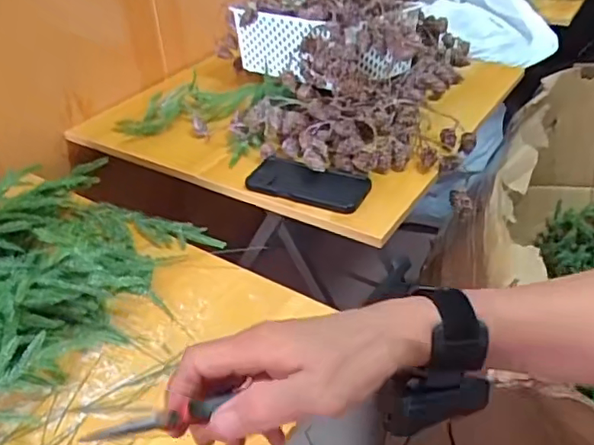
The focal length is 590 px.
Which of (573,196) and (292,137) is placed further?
(573,196)

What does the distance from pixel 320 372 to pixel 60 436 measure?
1.050 ft

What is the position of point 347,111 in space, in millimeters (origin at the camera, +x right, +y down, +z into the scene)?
(73, -161, 850)

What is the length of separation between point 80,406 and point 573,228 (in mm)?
1067

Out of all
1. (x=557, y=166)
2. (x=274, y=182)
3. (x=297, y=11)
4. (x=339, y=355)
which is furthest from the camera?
(x=557, y=166)

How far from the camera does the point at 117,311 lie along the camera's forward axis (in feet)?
2.082

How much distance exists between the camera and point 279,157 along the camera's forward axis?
2.735ft

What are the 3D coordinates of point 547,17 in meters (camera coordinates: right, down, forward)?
(0.559, -0.457, 1.321)

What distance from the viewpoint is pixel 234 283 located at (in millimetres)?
667

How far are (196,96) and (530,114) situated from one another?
1.861 ft

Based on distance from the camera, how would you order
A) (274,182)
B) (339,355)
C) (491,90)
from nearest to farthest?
(339,355) < (274,182) < (491,90)

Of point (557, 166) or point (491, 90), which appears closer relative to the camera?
point (491, 90)

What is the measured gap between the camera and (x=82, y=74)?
118.4 centimetres

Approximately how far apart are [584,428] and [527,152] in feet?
1.623

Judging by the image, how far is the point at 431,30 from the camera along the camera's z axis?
3.320 feet

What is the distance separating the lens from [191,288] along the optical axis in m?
0.663

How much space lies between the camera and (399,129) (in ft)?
2.793

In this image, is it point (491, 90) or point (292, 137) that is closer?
point (292, 137)

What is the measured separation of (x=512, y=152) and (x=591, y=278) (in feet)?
2.040

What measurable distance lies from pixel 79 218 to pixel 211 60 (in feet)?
1.534

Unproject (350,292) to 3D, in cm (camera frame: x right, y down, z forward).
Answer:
(12.0, 15.9, 132.7)

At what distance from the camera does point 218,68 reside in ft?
3.616

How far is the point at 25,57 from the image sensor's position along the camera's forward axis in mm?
1131
